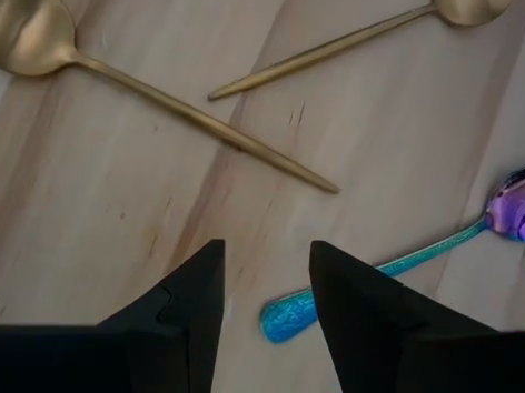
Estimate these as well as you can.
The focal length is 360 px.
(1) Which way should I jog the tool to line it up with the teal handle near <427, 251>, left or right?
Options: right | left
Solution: right
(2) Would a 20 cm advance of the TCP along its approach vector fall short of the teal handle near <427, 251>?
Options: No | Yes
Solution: No
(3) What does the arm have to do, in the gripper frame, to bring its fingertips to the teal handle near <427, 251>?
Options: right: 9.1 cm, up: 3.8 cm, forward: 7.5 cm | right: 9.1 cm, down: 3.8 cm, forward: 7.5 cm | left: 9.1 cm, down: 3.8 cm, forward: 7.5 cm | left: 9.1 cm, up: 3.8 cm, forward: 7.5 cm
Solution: right: 9.1 cm, down: 3.8 cm, forward: 7.5 cm
